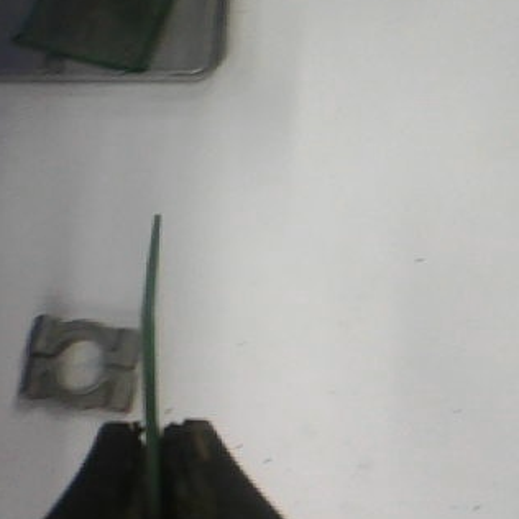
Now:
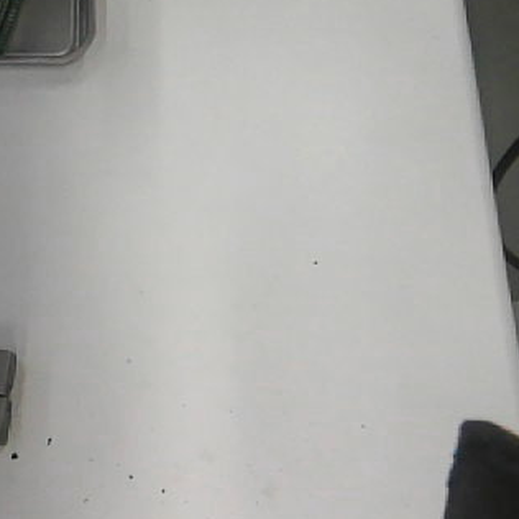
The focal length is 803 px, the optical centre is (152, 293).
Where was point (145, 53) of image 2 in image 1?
[270, 73]
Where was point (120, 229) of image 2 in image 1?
[240, 228]
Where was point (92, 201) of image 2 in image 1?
[216, 203]
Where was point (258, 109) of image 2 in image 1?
[373, 124]
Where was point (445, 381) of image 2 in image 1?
out of view
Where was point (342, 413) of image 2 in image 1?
[439, 403]
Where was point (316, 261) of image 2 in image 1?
[421, 264]
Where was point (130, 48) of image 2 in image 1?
[257, 68]
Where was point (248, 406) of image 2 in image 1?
[350, 392]
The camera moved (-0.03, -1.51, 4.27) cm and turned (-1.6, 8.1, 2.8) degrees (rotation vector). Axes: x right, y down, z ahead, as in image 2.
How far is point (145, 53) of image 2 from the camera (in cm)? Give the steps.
Same point in image 1: (270, 73)
Lens distortion: small
With the camera's turn undone = (270, 73) rotated by (1.6, -8.1, -2.8) degrees = (145, 48)
Disparity in y = 48 - 53 = -5 px, too small to triangulate
Estimated depth ≈ 38.0 cm
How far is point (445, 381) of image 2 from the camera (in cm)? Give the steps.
Same point in image 1: out of view, so can't triangulate
Estimated depth ≈ 33.3 cm
